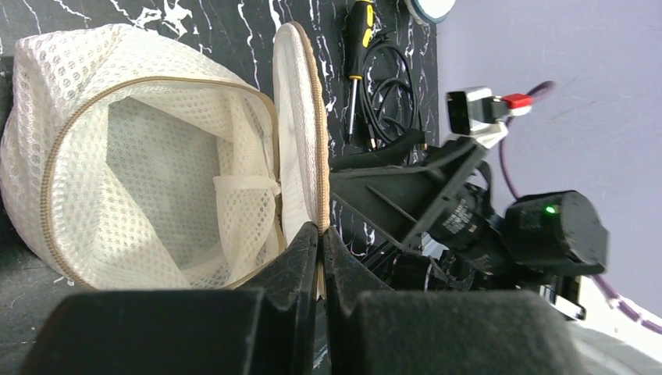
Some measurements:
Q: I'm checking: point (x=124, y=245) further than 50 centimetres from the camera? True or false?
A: false
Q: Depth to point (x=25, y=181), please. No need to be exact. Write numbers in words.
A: fifteen centimetres
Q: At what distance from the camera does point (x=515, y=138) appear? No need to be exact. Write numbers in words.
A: sixty-one centimetres
